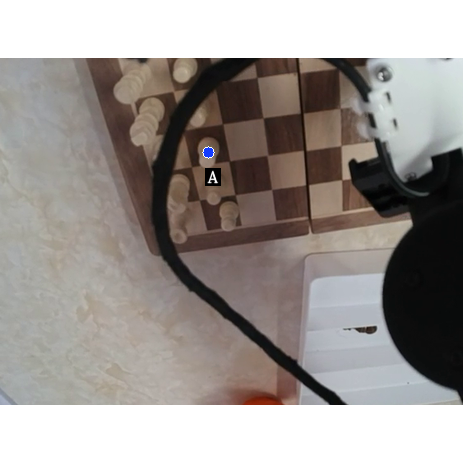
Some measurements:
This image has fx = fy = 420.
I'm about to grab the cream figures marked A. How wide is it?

0.6 inches

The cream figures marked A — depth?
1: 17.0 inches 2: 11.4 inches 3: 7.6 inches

2

